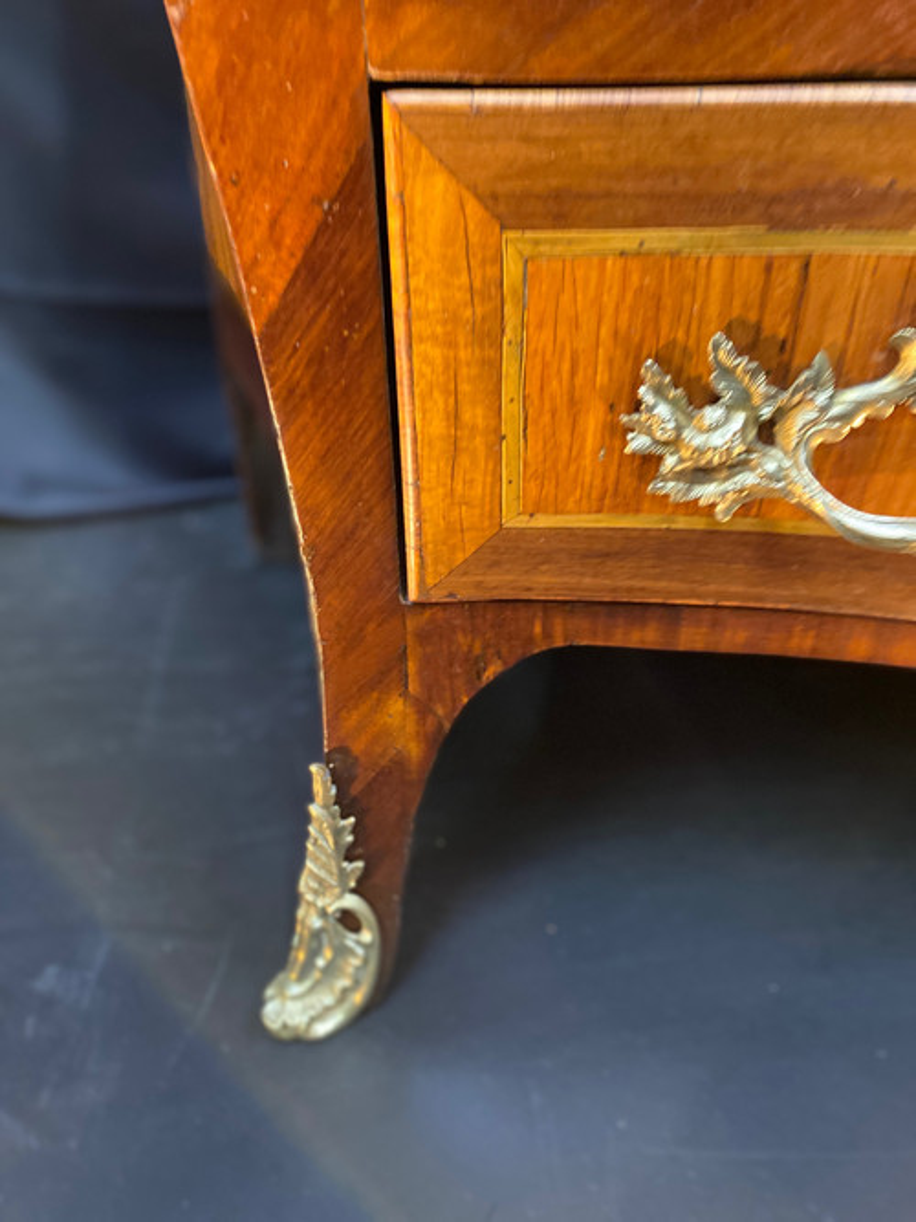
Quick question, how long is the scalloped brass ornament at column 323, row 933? approximately 4.1 in
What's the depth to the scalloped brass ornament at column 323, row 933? approximately 20.1 in
